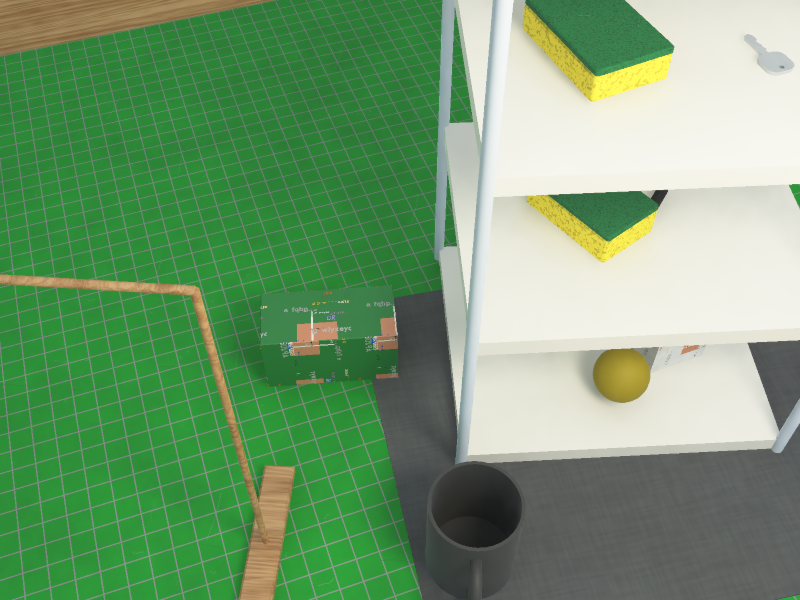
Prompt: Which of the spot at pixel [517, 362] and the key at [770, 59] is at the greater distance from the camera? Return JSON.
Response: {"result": "spot at pixel [517, 362]"}

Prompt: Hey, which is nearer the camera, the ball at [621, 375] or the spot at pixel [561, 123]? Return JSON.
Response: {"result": "spot at pixel [561, 123]"}

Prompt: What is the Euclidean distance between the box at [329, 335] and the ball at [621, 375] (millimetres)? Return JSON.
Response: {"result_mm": 291}

